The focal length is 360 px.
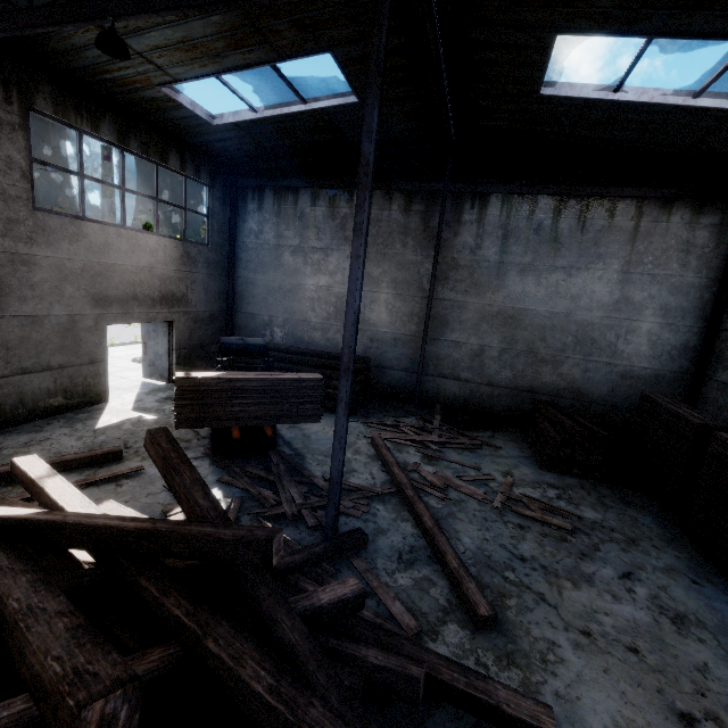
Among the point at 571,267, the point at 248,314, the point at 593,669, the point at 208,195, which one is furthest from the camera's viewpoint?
the point at 248,314

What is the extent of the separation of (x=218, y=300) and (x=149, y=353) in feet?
10.3

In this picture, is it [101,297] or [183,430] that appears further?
[101,297]

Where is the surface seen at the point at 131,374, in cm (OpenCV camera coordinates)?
(-863, 40, 1350)

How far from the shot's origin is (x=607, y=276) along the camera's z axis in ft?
35.4

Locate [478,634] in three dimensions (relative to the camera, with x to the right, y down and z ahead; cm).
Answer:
(137, 323, 435)

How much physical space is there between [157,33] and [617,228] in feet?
39.5

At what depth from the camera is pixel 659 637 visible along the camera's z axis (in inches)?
180

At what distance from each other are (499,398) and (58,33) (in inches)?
546

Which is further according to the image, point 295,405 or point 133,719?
point 295,405

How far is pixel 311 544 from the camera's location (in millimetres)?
5227

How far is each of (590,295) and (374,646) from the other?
36.9 feet

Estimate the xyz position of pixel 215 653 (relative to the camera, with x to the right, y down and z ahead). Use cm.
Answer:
(-103, 201, 252)

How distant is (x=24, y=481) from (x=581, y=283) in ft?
43.1

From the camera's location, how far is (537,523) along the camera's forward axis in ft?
22.0

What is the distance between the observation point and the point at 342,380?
4844 millimetres

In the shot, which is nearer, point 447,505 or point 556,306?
point 447,505

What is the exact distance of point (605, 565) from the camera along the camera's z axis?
578cm

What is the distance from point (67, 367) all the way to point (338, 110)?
31.7 ft

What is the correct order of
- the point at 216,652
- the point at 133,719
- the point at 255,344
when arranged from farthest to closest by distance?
1. the point at 255,344
2. the point at 216,652
3. the point at 133,719

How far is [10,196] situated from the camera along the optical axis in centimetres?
755

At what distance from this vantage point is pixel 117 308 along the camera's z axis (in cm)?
1020

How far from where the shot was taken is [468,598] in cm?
459
